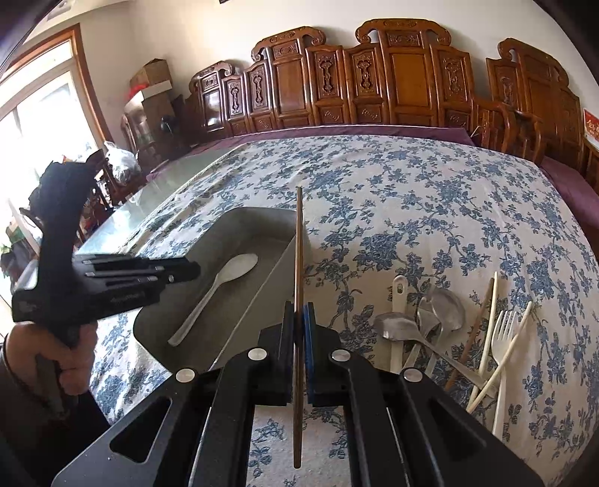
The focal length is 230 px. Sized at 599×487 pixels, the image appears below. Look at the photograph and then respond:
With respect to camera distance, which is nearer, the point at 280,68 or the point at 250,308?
the point at 250,308

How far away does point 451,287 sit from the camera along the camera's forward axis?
20.0cm

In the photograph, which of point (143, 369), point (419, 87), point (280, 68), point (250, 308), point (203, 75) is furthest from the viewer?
point (203, 75)

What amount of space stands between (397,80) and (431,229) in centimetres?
109.9

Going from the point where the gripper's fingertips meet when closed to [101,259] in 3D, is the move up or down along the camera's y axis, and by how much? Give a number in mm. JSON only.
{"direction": "up", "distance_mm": 31}

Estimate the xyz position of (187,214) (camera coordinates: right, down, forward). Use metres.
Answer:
(-0.236, -0.082, 0.448)

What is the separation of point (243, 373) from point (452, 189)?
0.405 meters

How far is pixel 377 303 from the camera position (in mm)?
213

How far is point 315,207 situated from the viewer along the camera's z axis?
0.354m

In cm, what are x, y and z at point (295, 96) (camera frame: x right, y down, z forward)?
(-1.8, -95.4, 117.1)

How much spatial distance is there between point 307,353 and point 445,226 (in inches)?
10.90

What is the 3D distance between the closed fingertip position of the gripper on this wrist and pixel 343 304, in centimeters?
10.3

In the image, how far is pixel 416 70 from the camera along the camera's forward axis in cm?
78.1

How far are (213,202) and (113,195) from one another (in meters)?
1.410

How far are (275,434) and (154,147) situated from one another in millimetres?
2019

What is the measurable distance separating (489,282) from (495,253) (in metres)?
0.052

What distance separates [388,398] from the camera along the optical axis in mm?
64

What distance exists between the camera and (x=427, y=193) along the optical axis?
0.323m

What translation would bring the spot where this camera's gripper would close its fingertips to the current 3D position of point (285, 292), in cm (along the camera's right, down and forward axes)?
(-1.3, 0.2, 9.7)

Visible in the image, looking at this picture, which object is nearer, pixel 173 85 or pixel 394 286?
pixel 394 286

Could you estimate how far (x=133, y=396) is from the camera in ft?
0.573

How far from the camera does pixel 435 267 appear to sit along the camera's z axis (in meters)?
0.223

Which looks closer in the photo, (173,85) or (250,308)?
(250,308)

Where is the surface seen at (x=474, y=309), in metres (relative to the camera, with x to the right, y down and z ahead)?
(0.174, 0.056, 0.175)

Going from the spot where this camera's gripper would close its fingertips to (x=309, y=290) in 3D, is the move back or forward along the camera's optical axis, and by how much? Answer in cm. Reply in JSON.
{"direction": "forward", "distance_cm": 11.4}

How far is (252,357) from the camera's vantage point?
7.6cm

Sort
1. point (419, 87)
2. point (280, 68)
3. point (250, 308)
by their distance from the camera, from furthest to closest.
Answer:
point (280, 68) → point (419, 87) → point (250, 308)
